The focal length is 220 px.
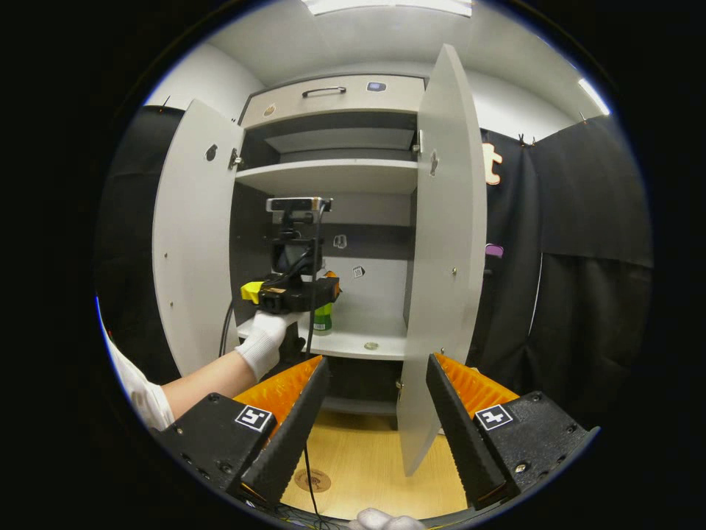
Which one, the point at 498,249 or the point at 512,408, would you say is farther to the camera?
the point at 498,249

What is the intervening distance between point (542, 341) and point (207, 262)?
1.46m

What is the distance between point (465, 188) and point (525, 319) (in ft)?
3.82

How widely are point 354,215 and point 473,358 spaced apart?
1.03 metres

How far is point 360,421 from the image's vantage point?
20.05 inches

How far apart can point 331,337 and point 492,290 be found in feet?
2.74

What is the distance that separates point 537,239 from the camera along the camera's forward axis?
852 mm

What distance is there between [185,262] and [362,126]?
542 millimetres

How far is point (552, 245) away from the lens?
0.78 meters

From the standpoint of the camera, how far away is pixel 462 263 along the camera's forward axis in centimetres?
19.6

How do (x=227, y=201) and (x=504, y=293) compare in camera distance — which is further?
(x=504, y=293)

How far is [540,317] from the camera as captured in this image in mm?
827

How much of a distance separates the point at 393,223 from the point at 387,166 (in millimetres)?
287

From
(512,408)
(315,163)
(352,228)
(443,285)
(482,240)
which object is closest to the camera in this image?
(512,408)

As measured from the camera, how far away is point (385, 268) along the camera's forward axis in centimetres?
68.9

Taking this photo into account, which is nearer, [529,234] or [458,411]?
[458,411]

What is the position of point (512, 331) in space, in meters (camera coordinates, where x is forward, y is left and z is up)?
(0.919, -0.867, -0.396)

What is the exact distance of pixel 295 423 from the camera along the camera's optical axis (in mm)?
71

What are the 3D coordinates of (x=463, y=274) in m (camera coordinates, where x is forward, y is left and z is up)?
(0.193, -0.105, -0.008)

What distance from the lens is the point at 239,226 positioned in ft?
1.68

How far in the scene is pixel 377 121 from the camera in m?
0.42

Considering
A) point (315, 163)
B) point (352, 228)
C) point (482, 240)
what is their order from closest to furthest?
point (482, 240) → point (315, 163) → point (352, 228)

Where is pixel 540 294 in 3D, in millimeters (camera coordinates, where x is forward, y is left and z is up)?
(846, -999, -155)
